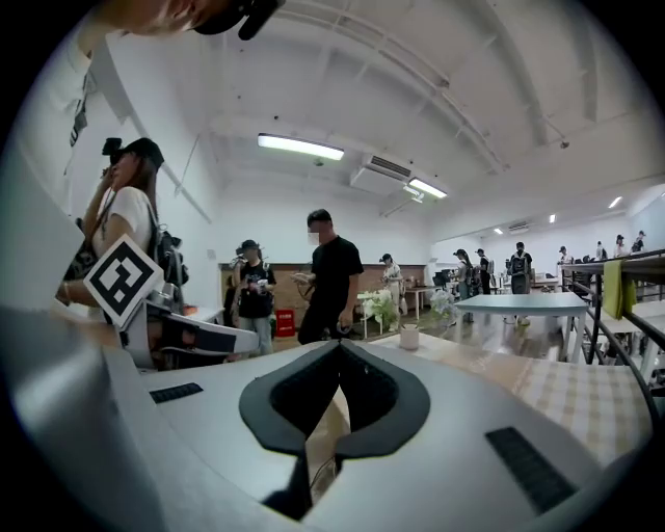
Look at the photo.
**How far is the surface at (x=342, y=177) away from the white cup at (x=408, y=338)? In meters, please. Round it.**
about 3.4m

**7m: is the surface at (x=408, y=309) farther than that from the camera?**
no

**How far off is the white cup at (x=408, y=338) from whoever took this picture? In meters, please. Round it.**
about 0.6m

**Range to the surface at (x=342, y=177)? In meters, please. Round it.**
about 3.1m

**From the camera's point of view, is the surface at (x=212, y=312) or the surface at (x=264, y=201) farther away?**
the surface at (x=264, y=201)

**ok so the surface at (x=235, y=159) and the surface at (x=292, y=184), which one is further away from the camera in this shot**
the surface at (x=292, y=184)

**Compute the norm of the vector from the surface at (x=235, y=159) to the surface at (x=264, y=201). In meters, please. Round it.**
about 1.0m

